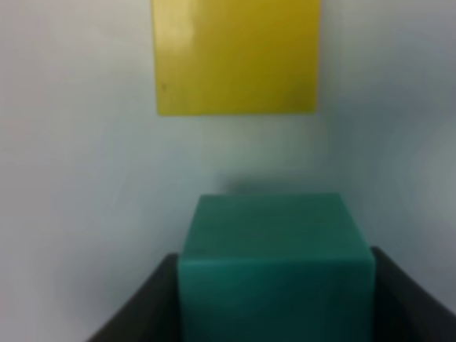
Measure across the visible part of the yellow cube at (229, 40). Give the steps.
Real size ≈ 4.0 cm
Edges: (154, 40), (318, 40)
Size in pixels = 318 - 154 = 164 px
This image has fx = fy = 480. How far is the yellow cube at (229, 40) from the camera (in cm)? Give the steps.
Depth = focal length × real size / size in pixels = 480 × 4.0 / 164 = 11.7 cm
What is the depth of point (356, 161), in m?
0.164
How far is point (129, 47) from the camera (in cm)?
14.9
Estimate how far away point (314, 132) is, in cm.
16.0
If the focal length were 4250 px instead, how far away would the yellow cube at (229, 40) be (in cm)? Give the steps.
Depth = focal length × real size / size in pixels = 4250 × 4.0 / 164 = 103.7 cm
